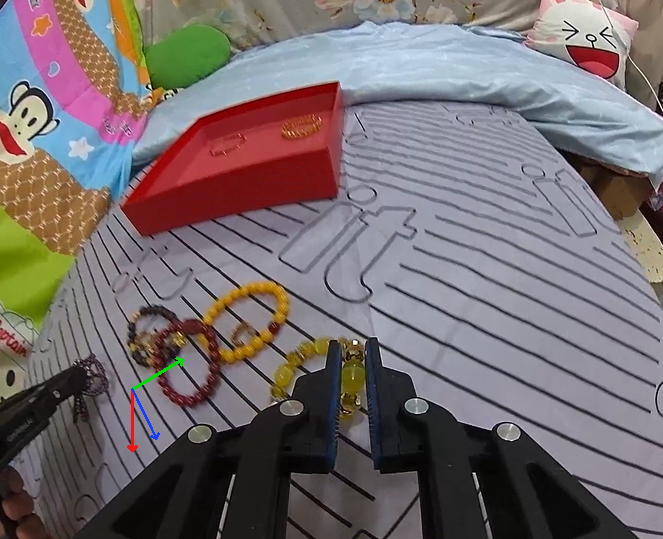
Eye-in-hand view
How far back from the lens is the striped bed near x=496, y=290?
0.168 m
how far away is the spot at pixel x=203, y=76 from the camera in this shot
0.829 m
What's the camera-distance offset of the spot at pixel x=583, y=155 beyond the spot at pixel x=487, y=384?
0.203 m
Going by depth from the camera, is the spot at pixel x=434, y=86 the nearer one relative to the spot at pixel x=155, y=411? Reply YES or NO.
NO
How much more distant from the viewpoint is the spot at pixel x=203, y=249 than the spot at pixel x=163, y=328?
0.047 m
